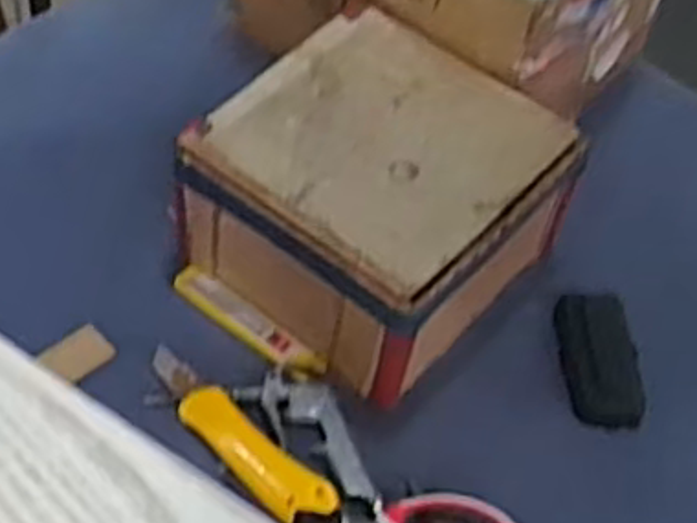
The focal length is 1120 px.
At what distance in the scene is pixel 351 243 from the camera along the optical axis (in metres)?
0.754

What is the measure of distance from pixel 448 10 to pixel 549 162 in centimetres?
14.3

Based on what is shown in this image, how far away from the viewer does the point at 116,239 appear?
0.879 m

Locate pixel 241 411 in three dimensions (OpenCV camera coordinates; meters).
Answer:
(-0.075, 0.105, 0.781)

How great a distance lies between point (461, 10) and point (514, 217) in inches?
6.70

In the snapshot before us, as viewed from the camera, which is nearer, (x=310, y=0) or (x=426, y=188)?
(x=426, y=188)

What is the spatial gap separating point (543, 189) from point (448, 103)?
0.324ft

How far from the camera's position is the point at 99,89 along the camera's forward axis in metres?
0.985

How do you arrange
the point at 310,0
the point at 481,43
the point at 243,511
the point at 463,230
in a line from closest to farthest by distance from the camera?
the point at 243,511 < the point at 463,230 < the point at 481,43 < the point at 310,0

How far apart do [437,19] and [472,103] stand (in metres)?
0.074

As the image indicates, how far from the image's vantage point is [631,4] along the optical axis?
0.969 metres

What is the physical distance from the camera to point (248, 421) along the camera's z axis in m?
0.774

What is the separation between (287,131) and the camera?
31.70 inches

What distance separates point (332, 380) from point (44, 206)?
0.915 feet

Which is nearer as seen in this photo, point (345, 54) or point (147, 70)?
point (345, 54)

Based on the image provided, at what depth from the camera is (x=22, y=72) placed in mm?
999

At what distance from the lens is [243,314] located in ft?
2.769

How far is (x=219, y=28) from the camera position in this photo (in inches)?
40.83

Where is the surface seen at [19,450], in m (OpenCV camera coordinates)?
(-0.065, 0.037, 0.217)

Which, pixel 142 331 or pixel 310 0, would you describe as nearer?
pixel 142 331

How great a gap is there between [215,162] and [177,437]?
0.194 meters

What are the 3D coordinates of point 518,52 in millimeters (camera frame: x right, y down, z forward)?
(125, -155, 843)

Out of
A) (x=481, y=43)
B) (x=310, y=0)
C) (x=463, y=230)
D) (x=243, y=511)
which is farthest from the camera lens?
(x=310, y=0)
